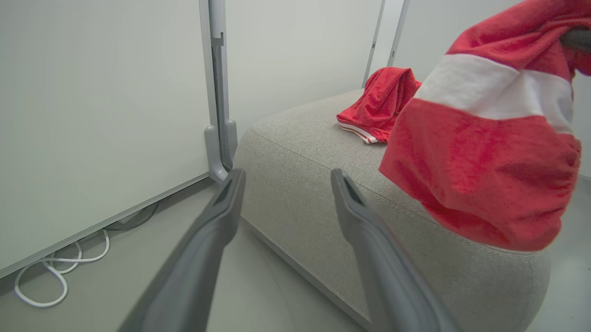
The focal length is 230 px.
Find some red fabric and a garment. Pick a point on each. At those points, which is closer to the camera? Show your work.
Red fabric: pixel (393, 85), depth ~ 36.2 cm
Garment: pixel (483, 155), depth ~ 15.0 cm
Compare the depths: 15.0 < 36.2
Closer: garment
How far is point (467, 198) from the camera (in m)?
0.15
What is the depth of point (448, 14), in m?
1.04
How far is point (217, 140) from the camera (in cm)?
73.5
